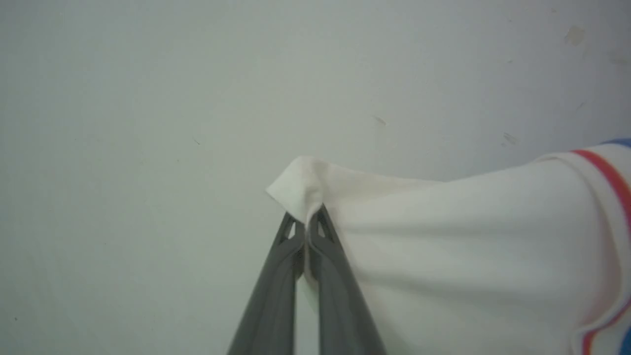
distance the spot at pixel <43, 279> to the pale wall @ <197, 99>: 453 mm
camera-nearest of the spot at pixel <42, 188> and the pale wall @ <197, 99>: the pale wall @ <197, 99>
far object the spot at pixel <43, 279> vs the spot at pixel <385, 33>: the spot at pixel <43, 279>
